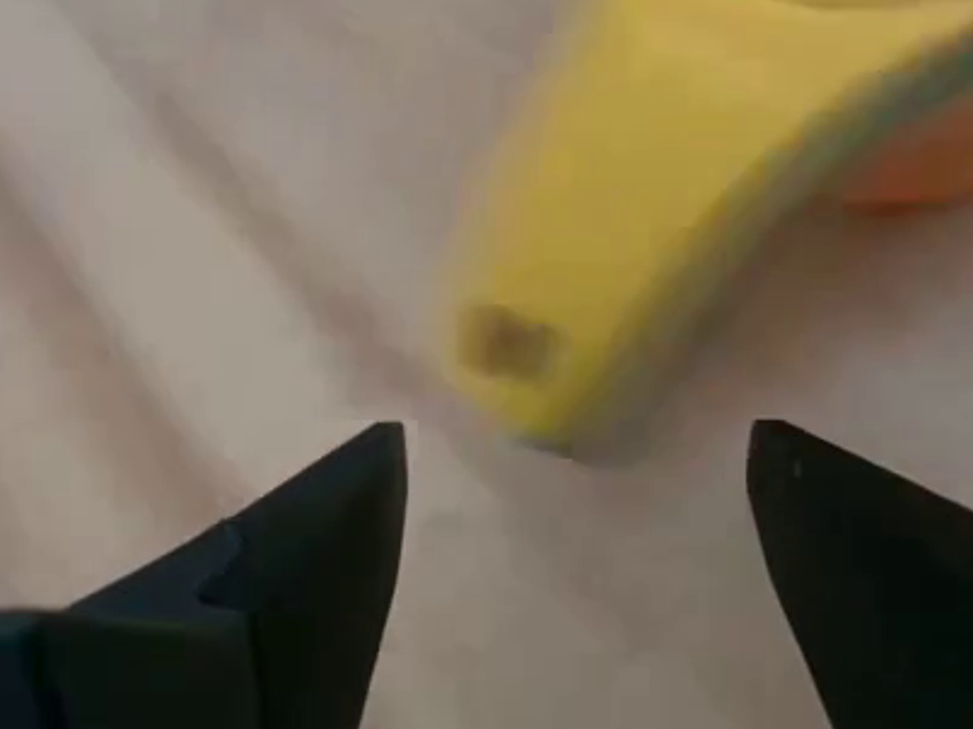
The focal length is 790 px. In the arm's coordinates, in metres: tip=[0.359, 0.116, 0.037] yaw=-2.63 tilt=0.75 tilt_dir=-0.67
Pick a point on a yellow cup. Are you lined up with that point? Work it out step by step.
Yellow cup: at (810, 10)
Where the gripper would land if lowered straight down: (631, 485)
Gap right in the picture ≈ 0.036 m
Gap up in the picture ≈ 0.052 m
Picture right, in the arm's axes = (cos(yaw), sin(yaw)) = (cos(-2.63), sin(-2.63)) = (-0.872, -0.490)
Picture up, in the arm's axes = (-sin(yaw), cos(yaw)) = (0.490, -0.872)
Move = gap right · picture right + gap up · picture up = 0.036 · (-0.872, -0.490) + 0.052 · (0.490, -0.872) = (-0.006, -0.063) m
Goal = tip + move = (0.359, 0.116) + (-0.006, -0.063) = (0.353, 0.053) m
Distance to move = √((-0.006)² + (-0.063)²) = 0.063 m
Lined up (within 0.02 m)? 0.063 ≥ 0.02, so no
